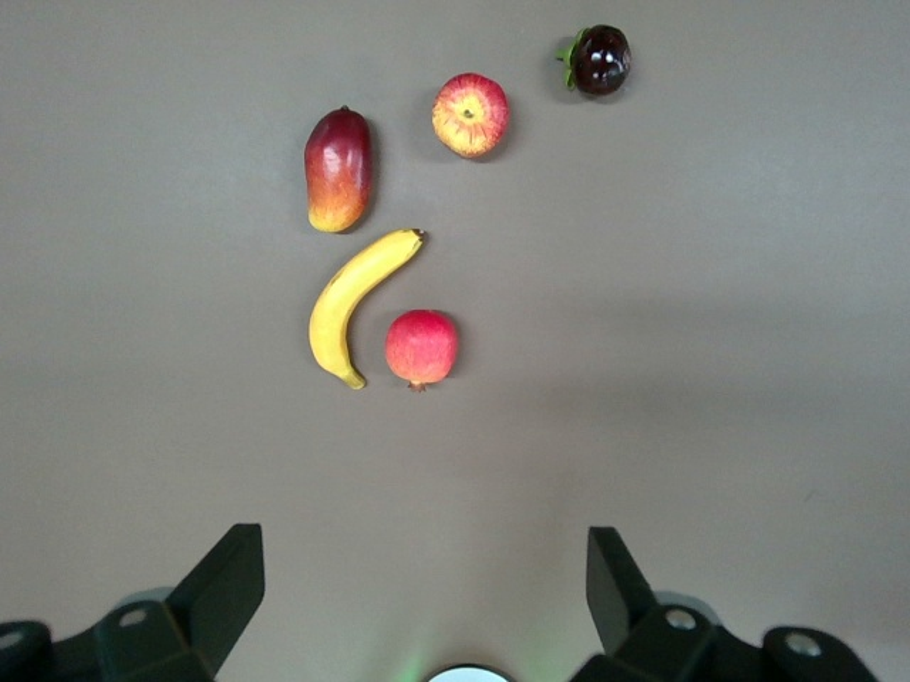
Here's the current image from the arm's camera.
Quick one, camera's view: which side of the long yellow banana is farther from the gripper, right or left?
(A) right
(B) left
(B) left
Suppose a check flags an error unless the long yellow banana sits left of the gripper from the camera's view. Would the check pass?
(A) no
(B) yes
(B) yes
